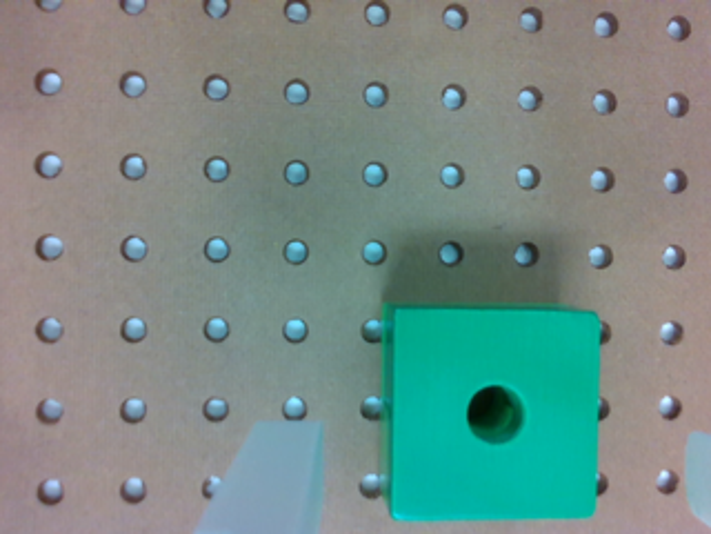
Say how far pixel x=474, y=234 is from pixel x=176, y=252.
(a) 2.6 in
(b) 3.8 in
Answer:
(b) 3.8 in
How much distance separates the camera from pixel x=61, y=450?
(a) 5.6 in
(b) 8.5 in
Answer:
(b) 8.5 in
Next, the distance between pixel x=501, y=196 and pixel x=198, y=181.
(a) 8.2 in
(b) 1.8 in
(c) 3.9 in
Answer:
(c) 3.9 in
